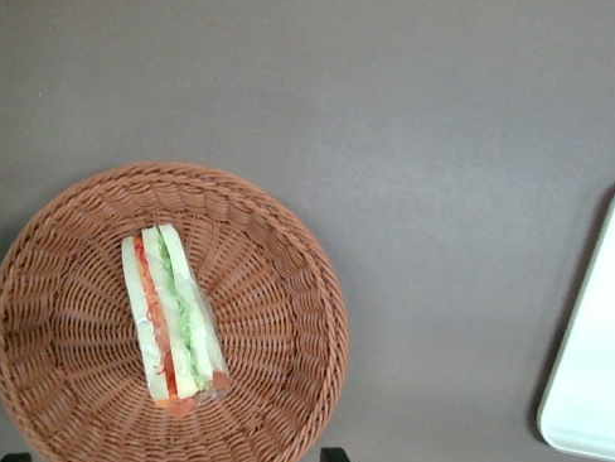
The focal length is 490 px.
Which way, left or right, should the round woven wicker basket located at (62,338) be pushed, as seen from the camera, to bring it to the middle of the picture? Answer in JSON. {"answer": "right"}
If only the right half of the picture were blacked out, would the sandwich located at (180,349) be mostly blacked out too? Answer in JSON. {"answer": "no"}
